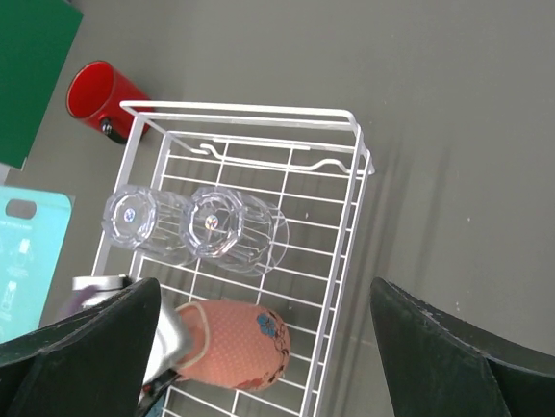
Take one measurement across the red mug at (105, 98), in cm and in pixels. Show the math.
True size ≈ 8.0 cm
Edges: (90, 126), (120, 74)
Size in the image = √((120 - 90)² + (126 - 74)²) = 60 px
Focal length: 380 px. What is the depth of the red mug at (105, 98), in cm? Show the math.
Depth = focal length · true size / size in the image = 380 · 8.0 / 60 = 50.7 cm
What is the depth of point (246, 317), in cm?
32.2
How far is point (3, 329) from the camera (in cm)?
59.0
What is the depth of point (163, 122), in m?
0.56
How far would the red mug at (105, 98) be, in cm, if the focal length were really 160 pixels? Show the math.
Depth = focal length · true size / size in the image = 160 · 8.0 / 60 = 21.3 cm
